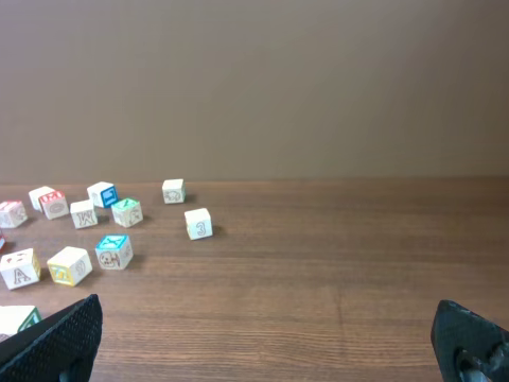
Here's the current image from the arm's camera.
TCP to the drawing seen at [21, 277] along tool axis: 22.9 centimeters
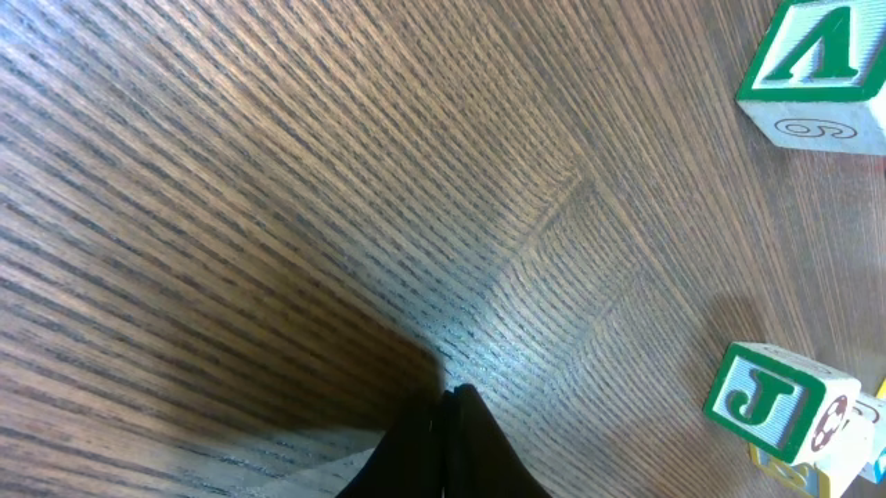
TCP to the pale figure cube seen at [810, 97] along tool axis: 4.2 centimeters
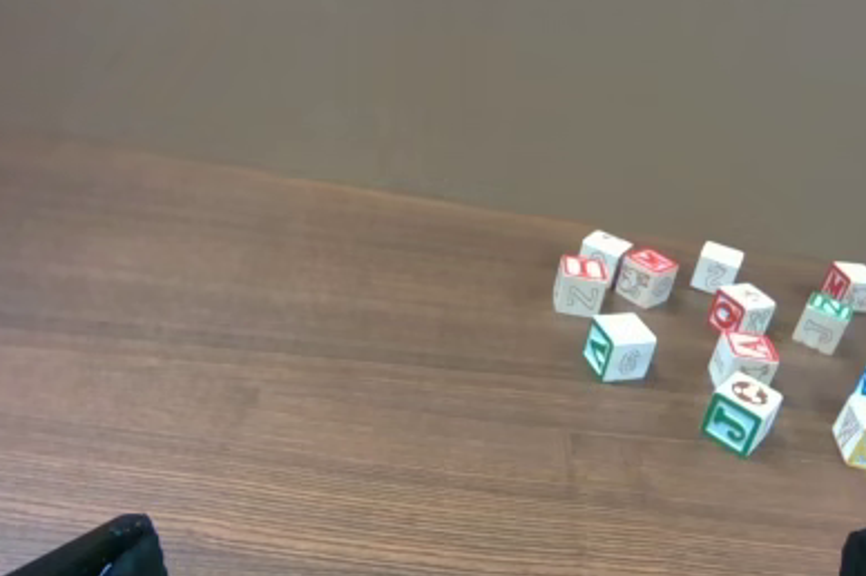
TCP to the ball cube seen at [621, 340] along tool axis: 29.0 centimeters
